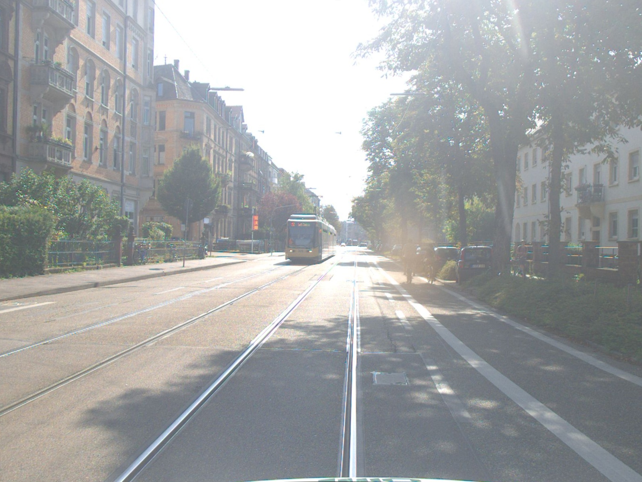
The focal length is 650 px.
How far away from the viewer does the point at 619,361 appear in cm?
908

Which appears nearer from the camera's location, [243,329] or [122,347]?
[122,347]

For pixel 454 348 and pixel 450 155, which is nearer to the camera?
pixel 454 348

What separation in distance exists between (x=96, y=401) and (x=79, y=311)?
26.5 ft

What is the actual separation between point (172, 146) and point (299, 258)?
30474mm

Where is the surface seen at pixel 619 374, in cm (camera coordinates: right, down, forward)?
(375, 160, 805)

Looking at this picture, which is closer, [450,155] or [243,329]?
[243,329]

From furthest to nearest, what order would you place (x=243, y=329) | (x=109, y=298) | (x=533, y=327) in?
(x=109, y=298)
(x=533, y=327)
(x=243, y=329)

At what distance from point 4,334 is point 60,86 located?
92.9 ft

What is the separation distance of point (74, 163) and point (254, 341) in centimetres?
3297

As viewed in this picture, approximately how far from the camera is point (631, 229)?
35246 mm

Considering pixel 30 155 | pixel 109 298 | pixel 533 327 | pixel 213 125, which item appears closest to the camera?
pixel 533 327

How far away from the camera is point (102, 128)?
43860mm

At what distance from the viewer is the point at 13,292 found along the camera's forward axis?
57.8ft

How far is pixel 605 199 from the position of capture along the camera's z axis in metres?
38.6

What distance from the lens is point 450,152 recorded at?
2916cm

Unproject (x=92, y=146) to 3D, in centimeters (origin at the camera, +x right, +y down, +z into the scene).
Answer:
(-1476, -578, 4210)

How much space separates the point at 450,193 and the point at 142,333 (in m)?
25.3

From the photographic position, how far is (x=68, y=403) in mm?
6226

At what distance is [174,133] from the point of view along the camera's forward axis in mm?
69622

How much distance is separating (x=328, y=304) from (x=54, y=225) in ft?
39.7

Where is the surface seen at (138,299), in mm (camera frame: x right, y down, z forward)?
(-4653, 1433, 16672)

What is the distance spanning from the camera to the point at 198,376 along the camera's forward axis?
7.52 metres
